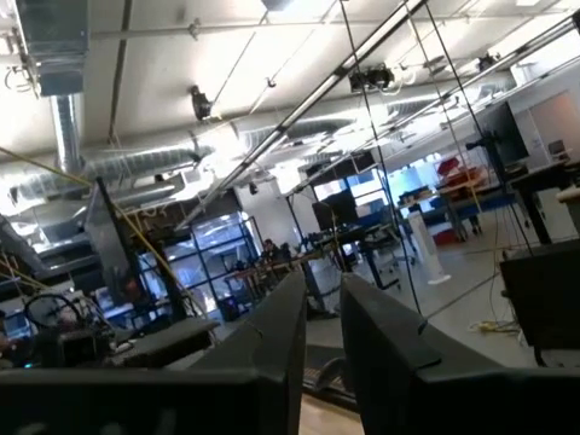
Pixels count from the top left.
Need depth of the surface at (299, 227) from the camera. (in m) 5.75 metres
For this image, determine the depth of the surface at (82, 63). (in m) 2.62 metres
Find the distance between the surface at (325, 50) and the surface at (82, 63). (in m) 2.62 metres
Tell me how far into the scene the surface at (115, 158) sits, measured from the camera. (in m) 4.39 metres
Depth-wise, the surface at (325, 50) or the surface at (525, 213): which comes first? the surface at (525, 213)
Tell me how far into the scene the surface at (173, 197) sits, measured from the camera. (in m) 5.53 metres
